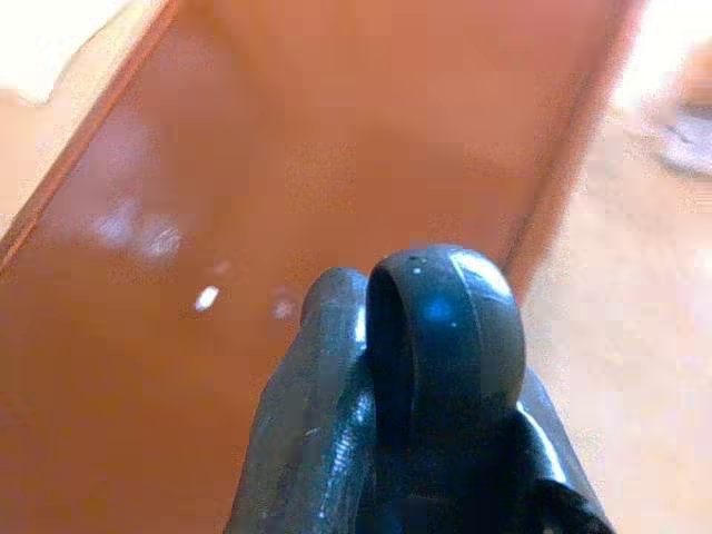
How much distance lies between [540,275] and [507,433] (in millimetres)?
639

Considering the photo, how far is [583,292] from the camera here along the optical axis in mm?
639

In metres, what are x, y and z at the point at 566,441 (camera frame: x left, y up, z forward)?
(-0.029, -0.025, 0.062)

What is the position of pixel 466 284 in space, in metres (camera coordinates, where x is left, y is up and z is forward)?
(-0.014, -0.003, 0.059)

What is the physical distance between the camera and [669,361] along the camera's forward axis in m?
0.58

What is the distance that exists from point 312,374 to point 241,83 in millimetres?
862

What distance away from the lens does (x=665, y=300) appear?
614 mm

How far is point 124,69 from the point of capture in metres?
0.82

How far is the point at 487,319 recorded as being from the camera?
2.28 inches

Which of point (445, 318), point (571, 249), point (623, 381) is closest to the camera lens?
point (445, 318)

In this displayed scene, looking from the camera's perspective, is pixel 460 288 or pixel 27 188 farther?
pixel 27 188

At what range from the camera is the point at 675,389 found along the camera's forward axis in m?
0.57

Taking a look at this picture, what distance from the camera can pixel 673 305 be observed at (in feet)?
2.00

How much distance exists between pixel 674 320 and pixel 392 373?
2.258ft

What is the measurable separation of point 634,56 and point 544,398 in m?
0.95

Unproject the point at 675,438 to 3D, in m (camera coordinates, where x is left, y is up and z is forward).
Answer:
(-0.386, -0.217, 0.547)

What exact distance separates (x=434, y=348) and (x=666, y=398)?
655 millimetres

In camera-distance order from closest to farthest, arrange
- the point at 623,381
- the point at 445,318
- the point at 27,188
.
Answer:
the point at 445,318
the point at 623,381
the point at 27,188

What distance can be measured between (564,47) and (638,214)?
0.35m

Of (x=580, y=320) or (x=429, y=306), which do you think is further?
(x=580, y=320)

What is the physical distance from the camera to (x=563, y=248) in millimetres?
666

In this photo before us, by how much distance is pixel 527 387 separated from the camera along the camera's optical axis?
0.07 m

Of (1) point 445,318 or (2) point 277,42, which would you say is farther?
(2) point 277,42
